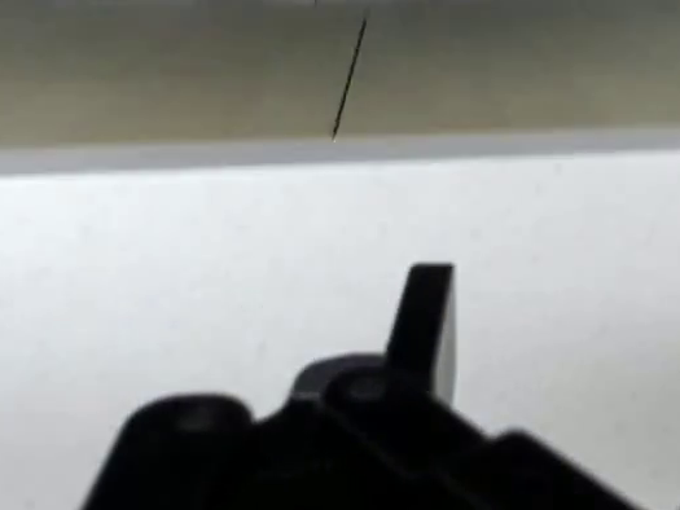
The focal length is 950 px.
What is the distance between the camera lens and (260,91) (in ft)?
1.83

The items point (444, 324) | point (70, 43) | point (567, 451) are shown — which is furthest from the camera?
point (70, 43)

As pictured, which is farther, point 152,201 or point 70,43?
point 70,43

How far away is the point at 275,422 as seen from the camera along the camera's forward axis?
0.12 metres

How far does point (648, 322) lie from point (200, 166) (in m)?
0.19

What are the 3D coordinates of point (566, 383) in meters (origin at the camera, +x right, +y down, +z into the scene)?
(0.096, 0.056, 0.400)

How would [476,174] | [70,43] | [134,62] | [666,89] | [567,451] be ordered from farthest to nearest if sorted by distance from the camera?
[70,43]
[134,62]
[666,89]
[567,451]
[476,174]

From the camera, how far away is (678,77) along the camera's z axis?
550 mm

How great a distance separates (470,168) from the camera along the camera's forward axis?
14.54 inches

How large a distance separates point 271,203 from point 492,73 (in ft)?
0.84

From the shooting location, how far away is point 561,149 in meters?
0.37

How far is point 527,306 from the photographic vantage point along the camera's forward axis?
1.274 ft

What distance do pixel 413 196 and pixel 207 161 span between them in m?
0.08

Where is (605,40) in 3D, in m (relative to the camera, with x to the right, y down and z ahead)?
(0.201, -0.165, 0.699)

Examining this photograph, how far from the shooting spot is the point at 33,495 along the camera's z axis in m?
0.43

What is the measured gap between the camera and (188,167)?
38.0 cm

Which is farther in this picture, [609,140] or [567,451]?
[567,451]

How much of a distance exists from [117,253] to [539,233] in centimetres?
16.4

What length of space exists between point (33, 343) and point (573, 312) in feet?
0.70

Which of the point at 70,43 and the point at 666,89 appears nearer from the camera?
the point at 666,89

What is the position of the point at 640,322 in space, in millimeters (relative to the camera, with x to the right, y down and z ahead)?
(126, 29, 388)

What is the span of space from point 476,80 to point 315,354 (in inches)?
9.40

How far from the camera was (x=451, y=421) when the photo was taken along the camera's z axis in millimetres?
110
